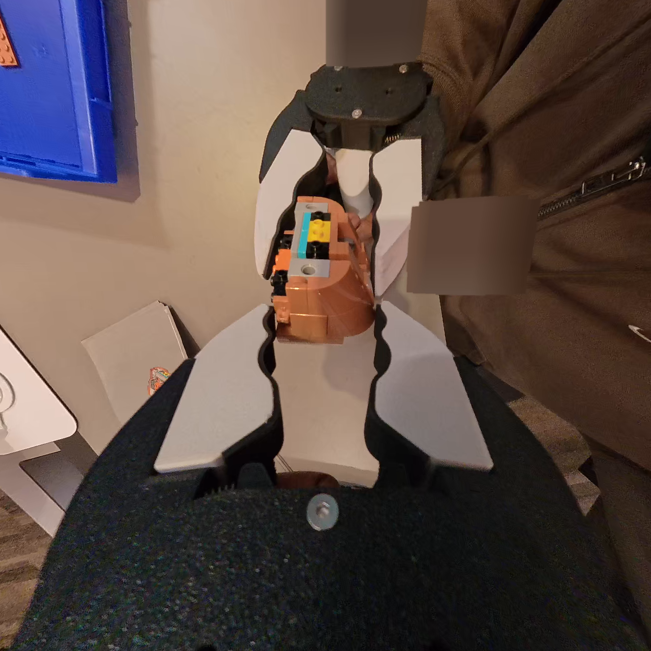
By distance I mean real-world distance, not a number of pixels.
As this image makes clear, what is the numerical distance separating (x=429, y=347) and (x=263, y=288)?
0.908ft

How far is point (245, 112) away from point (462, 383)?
1.072ft

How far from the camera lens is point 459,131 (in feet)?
0.846

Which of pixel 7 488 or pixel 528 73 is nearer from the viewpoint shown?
pixel 528 73

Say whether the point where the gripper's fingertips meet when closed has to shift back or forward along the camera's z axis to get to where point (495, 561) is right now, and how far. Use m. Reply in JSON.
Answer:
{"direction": "back", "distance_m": 0.100}

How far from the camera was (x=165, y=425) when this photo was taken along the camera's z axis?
0.229ft

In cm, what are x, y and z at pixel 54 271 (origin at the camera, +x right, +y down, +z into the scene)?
(-32.7, -6.6, 32.9)

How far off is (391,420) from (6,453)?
2.118ft

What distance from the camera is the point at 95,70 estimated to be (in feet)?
0.757

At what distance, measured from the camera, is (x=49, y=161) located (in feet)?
0.930

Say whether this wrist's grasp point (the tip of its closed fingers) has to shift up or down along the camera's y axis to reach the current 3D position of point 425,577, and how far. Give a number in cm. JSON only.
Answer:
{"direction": "down", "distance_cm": 4.8}

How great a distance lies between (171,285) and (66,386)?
0.748 feet

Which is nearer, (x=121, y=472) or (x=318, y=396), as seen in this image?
(x=121, y=472)

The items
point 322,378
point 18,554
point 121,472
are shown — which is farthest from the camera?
point 18,554

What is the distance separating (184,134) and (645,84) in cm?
35.2

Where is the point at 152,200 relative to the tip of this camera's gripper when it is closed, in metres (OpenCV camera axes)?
(-0.192, -0.129, 0.159)

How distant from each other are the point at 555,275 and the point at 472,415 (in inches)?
8.71

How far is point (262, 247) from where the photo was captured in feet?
0.489

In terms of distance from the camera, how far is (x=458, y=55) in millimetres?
221

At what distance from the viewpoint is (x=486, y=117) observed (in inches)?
9.55

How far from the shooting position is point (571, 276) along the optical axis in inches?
8.29

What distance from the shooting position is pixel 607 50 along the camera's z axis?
154 millimetres

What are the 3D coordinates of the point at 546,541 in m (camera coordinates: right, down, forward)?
(0.040, 0.039, 0.049)

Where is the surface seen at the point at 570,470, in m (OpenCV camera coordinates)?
(1.364, 0.810, 1.523)

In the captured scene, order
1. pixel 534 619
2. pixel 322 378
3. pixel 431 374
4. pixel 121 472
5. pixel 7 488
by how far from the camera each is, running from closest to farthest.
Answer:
pixel 534 619 → pixel 121 472 → pixel 431 374 → pixel 322 378 → pixel 7 488

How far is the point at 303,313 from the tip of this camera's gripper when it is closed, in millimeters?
33

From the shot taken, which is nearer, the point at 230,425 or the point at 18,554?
the point at 230,425
